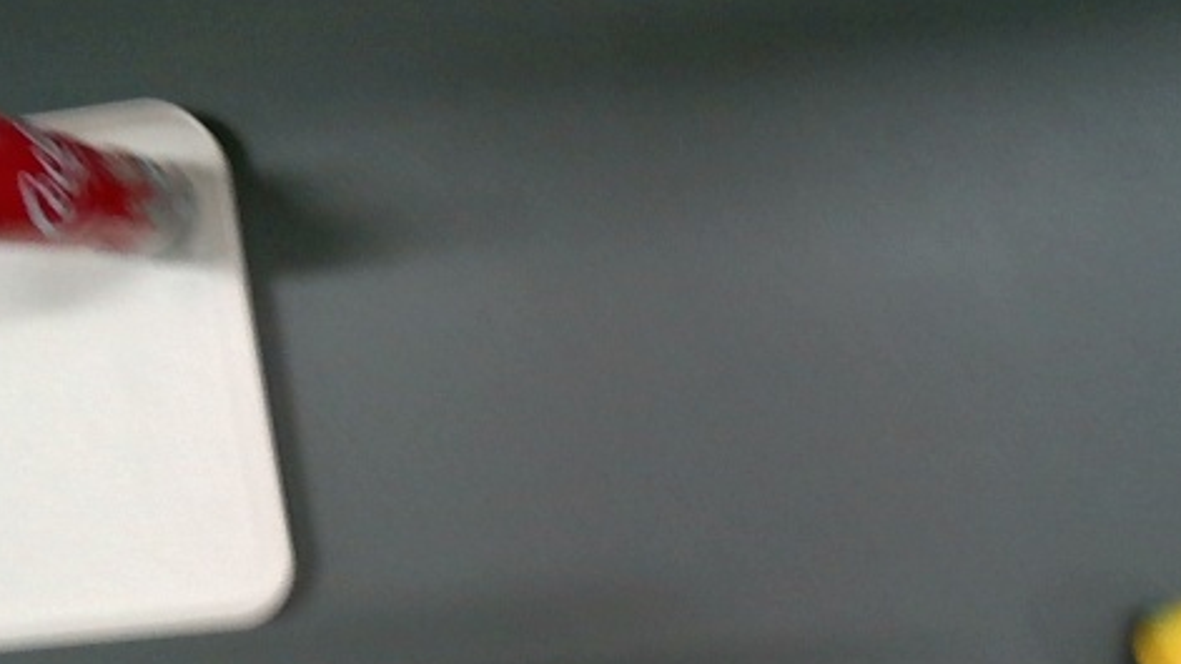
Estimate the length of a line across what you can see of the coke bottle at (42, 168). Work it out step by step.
Physical size ≈ 4.8 cm
Opposite edges: (36, 242), (46, 129)
Size in the image = √((46 − 36)² + (242 − 129)²) = 113 px
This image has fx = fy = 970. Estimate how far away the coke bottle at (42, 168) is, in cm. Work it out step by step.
Depth = focal length × physical size / size in the image = 970 × 4.8 / 113 = 41.2 cm
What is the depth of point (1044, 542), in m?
0.498
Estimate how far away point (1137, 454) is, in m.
0.490
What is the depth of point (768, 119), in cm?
47.5
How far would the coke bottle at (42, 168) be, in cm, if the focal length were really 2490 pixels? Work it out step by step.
Depth = focal length × physical size / size in the image = 2490 × 4.8 / 113 = 105.8 cm
